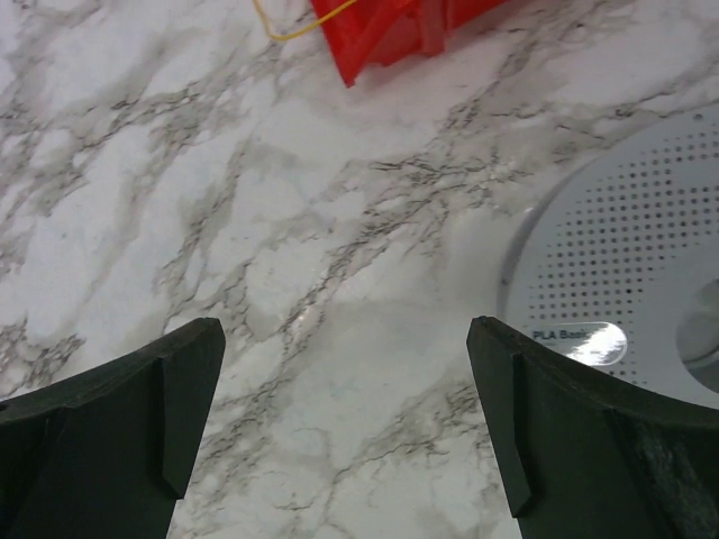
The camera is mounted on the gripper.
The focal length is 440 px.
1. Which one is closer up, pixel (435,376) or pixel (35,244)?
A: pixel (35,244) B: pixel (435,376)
B
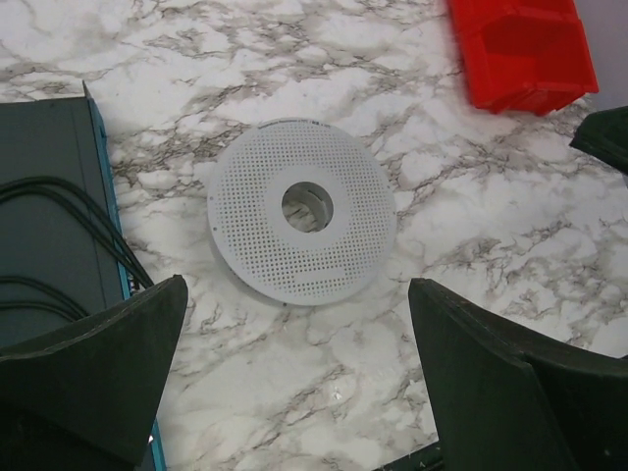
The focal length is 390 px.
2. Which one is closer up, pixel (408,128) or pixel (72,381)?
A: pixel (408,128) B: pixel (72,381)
B
